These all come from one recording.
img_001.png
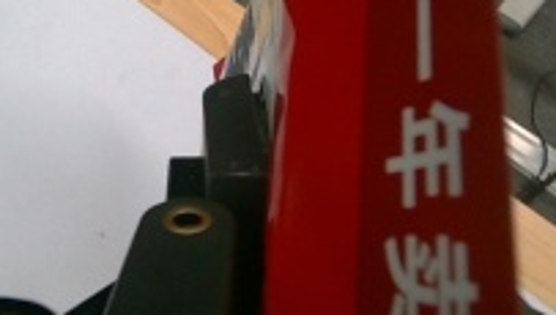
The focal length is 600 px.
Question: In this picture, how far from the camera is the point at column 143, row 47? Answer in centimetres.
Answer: Approximately 37.6 cm.

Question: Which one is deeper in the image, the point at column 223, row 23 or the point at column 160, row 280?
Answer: It's the point at column 223, row 23.

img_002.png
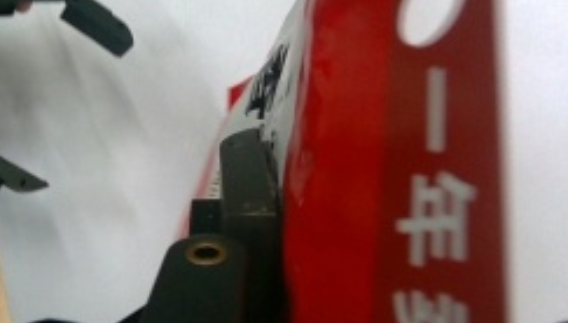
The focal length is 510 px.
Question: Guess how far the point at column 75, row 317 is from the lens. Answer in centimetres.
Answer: The depth is 24.9 cm.

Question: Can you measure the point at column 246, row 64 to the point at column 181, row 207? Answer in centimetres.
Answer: It's about 10.1 cm.

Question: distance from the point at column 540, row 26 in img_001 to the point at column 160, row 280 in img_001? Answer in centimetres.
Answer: ~147.0 cm

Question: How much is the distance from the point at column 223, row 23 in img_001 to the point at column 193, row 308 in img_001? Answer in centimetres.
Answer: roughly 37.7 cm

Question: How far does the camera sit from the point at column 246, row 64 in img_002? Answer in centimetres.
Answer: Around 31.7 cm.

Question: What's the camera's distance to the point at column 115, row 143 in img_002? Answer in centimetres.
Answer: Roughly 29.4 cm from the viewpoint.

